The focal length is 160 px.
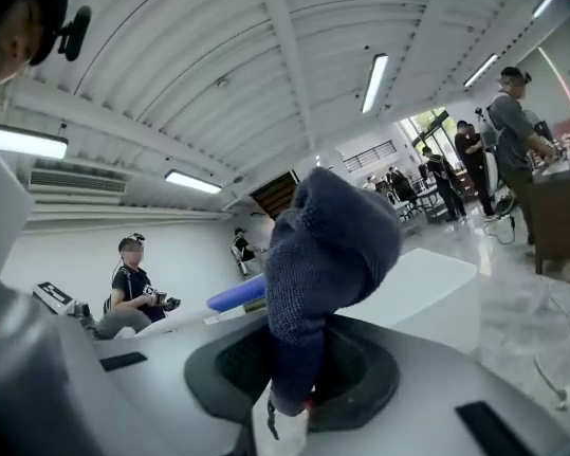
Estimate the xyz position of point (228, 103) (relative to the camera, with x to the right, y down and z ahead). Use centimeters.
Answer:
(-71.9, -154.7, 165.4)

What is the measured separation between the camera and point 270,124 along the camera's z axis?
235.1 centimetres

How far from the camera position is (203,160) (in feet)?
7.690

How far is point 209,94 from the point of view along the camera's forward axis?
55.67 inches

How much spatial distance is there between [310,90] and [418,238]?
3.361 metres

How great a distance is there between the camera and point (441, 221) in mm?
2563

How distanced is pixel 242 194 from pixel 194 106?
2441 mm

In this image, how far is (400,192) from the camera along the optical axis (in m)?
3.635

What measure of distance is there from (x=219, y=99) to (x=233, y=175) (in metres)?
1.703

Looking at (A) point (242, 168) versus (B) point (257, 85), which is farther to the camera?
(A) point (242, 168)

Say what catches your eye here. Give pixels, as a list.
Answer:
- cloth [328, 240]

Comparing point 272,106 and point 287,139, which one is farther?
point 287,139

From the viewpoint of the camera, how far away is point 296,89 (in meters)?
1.717

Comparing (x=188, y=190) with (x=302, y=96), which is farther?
(x=188, y=190)

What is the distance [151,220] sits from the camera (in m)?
2.416

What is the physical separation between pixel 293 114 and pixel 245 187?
204.8 centimetres

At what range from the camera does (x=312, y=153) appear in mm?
3531

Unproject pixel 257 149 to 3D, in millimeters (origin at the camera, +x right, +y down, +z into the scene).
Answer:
(-539, -1498, 2882)
